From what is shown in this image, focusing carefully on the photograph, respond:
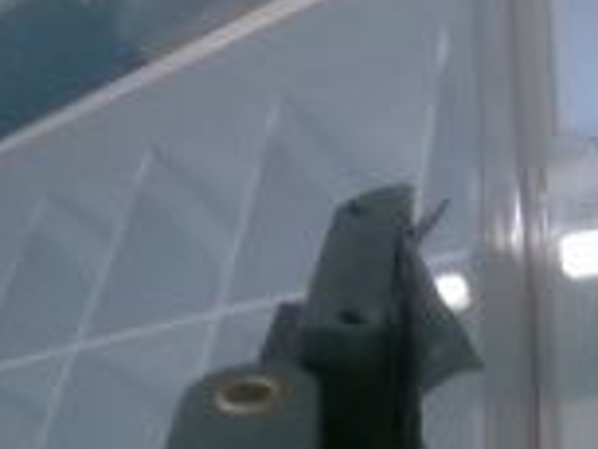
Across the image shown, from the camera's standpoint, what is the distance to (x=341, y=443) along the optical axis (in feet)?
0.245

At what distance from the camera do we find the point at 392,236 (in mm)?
90

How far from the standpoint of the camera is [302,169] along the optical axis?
0.205 metres

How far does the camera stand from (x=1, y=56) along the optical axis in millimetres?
287

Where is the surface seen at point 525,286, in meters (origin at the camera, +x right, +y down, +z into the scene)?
(0.024, 0.007, 0.089)

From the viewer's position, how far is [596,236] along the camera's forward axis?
9.1 cm

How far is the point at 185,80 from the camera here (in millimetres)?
234

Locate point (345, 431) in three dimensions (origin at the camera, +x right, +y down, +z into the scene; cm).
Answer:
(0.4, 1.8, 7.4)

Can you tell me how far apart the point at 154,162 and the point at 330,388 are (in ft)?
0.556

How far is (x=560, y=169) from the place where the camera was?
9.4 centimetres

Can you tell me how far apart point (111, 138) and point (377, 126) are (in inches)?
3.42

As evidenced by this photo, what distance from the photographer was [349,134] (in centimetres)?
20.2

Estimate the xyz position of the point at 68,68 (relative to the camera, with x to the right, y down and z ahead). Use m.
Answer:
(-0.070, -0.049, 0.276)

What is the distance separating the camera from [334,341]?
0.074 metres
